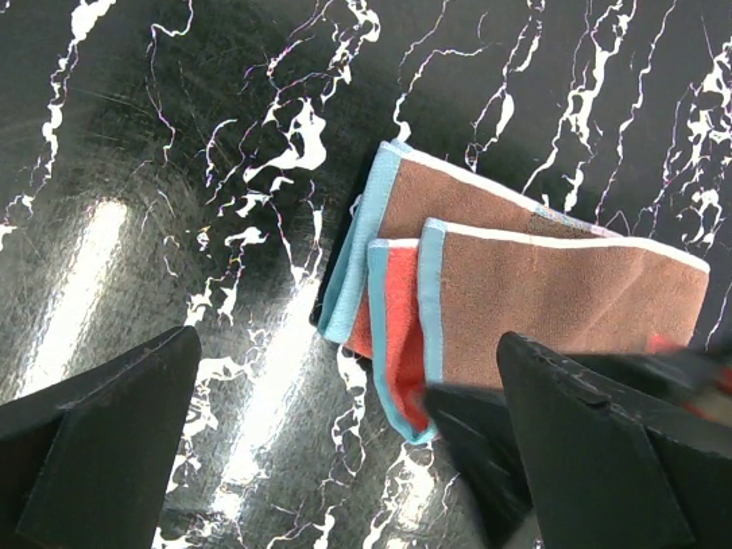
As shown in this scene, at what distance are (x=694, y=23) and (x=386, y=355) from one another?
0.322 m

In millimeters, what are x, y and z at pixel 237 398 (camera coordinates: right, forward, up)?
(-75, 305, -72)

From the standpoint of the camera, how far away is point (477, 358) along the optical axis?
31.2 cm

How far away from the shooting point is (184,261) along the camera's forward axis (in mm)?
287

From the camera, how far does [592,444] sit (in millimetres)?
94

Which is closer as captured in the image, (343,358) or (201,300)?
(201,300)

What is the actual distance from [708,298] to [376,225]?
0.915 ft

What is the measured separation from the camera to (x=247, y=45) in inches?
11.20

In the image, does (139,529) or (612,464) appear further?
(139,529)

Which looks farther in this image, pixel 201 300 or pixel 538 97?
pixel 538 97

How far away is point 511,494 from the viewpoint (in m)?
0.194

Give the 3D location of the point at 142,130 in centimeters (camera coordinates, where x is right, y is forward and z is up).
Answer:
(-11.8, 27.4, 7.6)

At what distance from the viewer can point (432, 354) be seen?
29.4 cm

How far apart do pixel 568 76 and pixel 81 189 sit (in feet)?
0.994

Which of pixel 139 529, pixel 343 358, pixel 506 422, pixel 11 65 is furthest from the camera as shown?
pixel 343 358

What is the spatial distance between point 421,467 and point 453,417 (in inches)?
5.66

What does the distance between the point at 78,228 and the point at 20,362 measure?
0.076 m

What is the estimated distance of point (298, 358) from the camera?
31.2 cm

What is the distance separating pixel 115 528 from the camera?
0.320 ft

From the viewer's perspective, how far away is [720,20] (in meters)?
0.377

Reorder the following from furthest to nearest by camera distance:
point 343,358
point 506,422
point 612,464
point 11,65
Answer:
point 343,358
point 11,65
point 506,422
point 612,464

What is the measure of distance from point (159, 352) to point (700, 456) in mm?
103

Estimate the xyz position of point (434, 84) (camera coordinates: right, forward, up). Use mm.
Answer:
(42, 319, 115)
